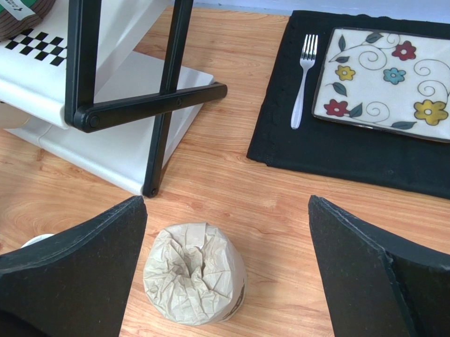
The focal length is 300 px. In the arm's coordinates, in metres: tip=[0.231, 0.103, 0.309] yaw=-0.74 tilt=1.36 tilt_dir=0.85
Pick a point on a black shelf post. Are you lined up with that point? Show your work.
Black shelf post: pixel (90, 116)
Going straight down, the gripper lands at: (252, 278)
Offset right in the image ~ -0.138 m
Offset up in the image ~ 0.120 m
Image right, in the arm's axes = (cos(yaw), sin(yaw)) = (cos(-0.74), sin(-0.74)) = (0.738, -0.674)
Image up, in the arm's axes = (-sin(yaw), cos(yaw)) = (0.674, 0.738)
Move = offset right * image right + offset up * image up = -0.138 * (0.738, -0.674) + 0.120 * (0.674, 0.738) = (-0.021, 0.182) m
Goal = tip + move = (0.231, 0.103) + (-0.021, 0.182) = (0.210, 0.285) m
Distance to move = sqrt((-0.021)**2 + 0.182**2) = 0.183 m
Lined up (within 0.02 m)? 0.183 >= 0.02, so no
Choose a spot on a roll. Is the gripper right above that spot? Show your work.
Roll: pixel (194, 269)
Going straight down, the gripper lands at: (252, 278)
Offset right in the image ~ -0.059 m
Offset up in the image ~ -0.002 m
Image right, in the arm's axes = (cos(yaw), sin(yaw)) = (cos(-0.74), sin(-0.74)) = (0.738, -0.674)
Image up, in the arm's axes = (-sin(yaw), cos(yaw)) = (0.674, 0.738)
Move = offset right * image right + offset up * image up = -0.059 * (0.738, -0.674) + (-0.002) * (0.674, 0.738) = (-0.045, 0.038) m
Goal = tip + move = (0.231, 0.103) + (-0.045, 0.038) = (0.186, 0.141) m
Distance to move = sqrt((-0.045)**2 + 0.038**2) = 0.059 m
Lined up (within 0.02 m)? 0.059 >= 0.02, so no
